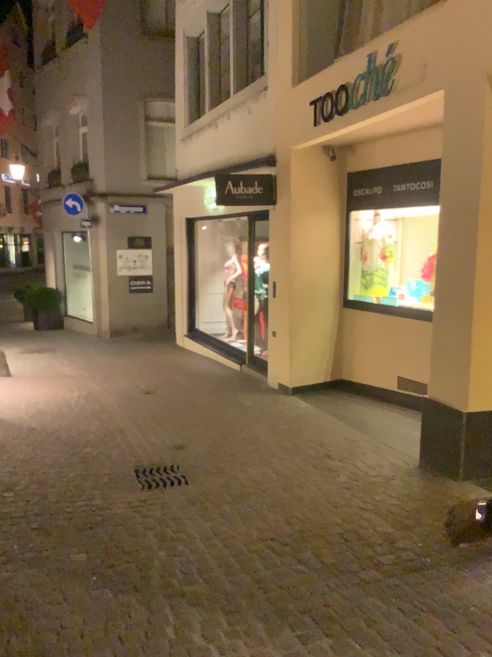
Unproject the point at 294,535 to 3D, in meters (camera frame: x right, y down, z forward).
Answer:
(0.28, 1.19, 3.52)

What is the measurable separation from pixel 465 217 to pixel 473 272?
374 mm

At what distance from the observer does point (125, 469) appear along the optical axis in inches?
186

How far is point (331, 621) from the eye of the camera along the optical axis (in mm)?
2677

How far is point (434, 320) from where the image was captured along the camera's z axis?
449 cm

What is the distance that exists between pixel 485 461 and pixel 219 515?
75.7 inches

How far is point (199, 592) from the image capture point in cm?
292

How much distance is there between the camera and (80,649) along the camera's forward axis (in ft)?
8.09

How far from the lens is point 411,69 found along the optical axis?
4.54 meters

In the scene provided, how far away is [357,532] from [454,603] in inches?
32.5

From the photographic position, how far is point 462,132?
4.10m

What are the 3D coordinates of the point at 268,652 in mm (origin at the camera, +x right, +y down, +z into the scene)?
(91, 1312, 2471)

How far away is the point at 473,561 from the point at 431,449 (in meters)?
1.42

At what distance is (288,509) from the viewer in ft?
12.8

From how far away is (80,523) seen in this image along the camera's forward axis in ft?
12.2

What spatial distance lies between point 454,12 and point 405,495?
3.25 meters

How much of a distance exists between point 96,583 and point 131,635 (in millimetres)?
484

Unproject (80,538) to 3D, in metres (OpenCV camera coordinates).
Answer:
(-0.95, 1.20, 3.51)
